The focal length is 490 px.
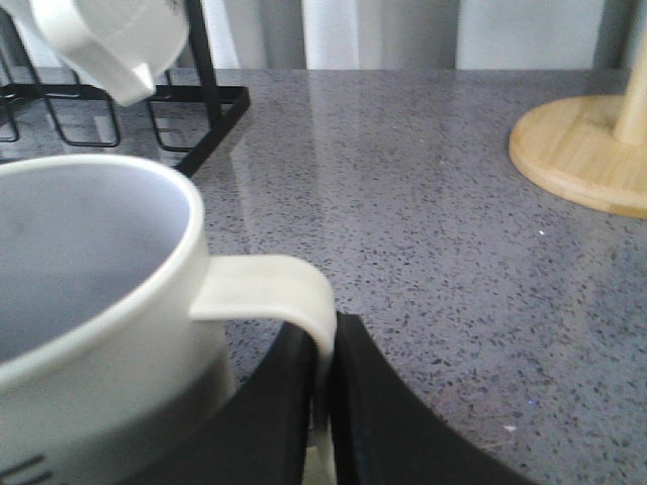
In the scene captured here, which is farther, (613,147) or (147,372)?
(613,147)

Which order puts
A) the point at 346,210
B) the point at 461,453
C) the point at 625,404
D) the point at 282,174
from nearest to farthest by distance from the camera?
the point at 461,453 → the point at 625,404 → the point at 346,210 → the point at 282,174

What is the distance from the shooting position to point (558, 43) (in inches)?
15.63

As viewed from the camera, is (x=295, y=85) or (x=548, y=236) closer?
(x=548, y=236)

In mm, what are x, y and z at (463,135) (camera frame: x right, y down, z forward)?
(88, -63, 323)

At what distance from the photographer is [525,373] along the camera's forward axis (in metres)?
0.17

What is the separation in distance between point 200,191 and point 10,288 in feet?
0.54

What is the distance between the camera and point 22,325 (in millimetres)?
139

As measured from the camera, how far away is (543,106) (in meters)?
0.32

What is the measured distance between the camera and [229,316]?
9.4 cm

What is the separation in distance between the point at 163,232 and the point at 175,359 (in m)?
0.05

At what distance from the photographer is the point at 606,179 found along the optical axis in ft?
0.82

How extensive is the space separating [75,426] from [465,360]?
137 mm

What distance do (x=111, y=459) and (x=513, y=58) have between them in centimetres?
41.6

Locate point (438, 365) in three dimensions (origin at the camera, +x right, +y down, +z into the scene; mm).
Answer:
(40, 48, 181)

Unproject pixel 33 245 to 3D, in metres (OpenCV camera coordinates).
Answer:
(-0.079, 0.003, 0.135)

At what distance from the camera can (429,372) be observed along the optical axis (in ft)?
0.59

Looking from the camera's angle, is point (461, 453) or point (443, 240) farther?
point (443, 240)

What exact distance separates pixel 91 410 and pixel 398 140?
0.900ft

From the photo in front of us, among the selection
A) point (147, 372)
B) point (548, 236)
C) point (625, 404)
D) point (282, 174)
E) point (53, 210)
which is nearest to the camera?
point (147, 372)

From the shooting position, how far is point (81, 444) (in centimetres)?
8.3

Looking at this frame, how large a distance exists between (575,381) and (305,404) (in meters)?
0.12

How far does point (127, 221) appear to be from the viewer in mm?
133
